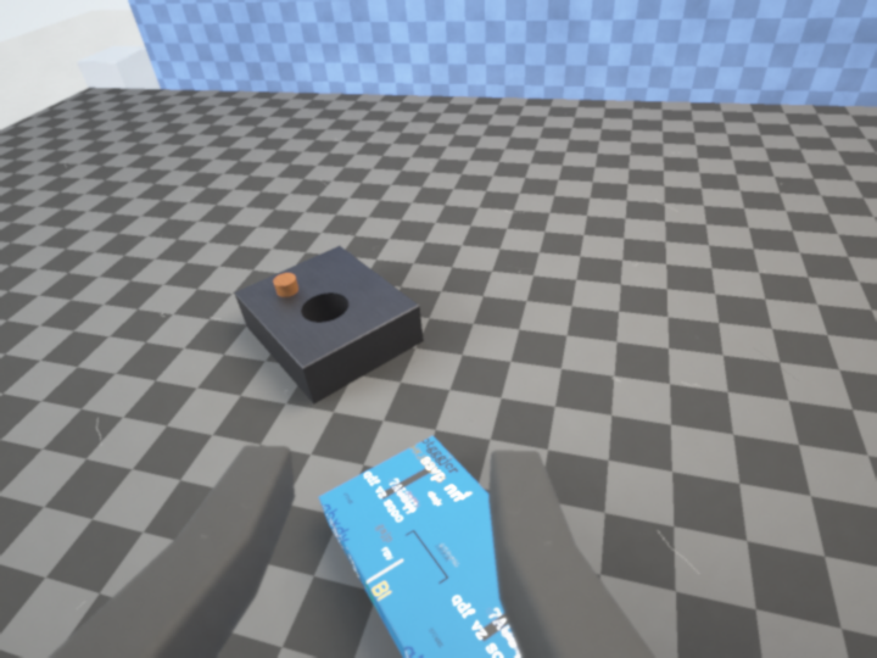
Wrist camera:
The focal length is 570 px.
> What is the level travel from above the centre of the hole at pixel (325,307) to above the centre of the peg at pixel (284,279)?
3 centimetres
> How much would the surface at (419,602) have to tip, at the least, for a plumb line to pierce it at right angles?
10°
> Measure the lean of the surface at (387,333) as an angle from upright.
0°
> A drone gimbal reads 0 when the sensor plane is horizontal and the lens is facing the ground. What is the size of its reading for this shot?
49°
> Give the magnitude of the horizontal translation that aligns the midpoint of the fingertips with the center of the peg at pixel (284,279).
20 centimetres
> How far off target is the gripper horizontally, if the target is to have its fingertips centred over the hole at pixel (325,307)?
17 centimetres
